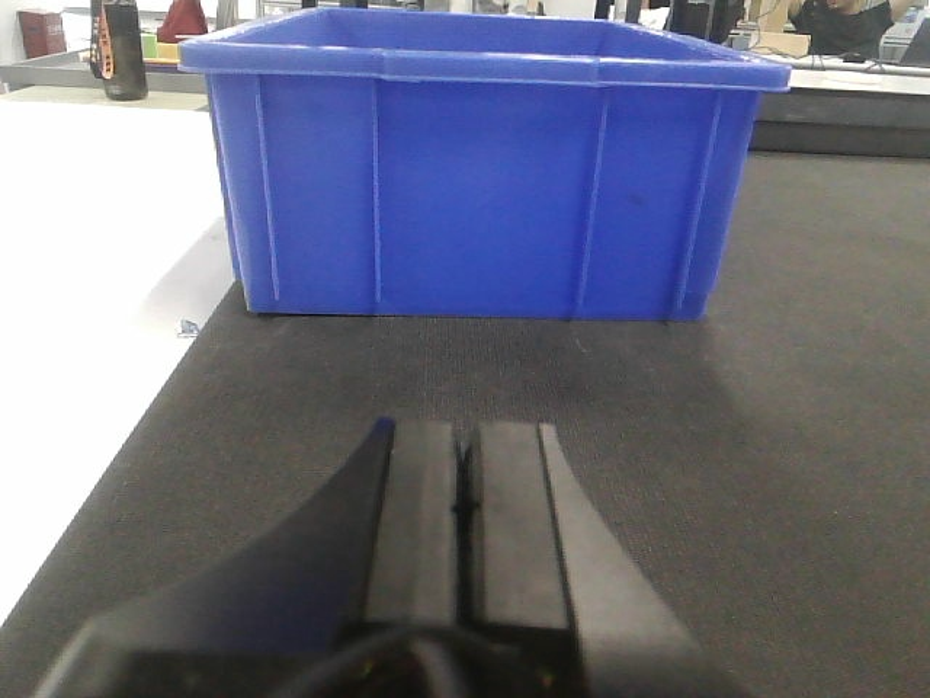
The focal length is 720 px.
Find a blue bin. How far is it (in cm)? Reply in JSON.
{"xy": [425, 163], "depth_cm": 43.5}
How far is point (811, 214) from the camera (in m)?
0.76
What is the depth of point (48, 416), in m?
0.41
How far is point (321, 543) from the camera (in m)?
0.08
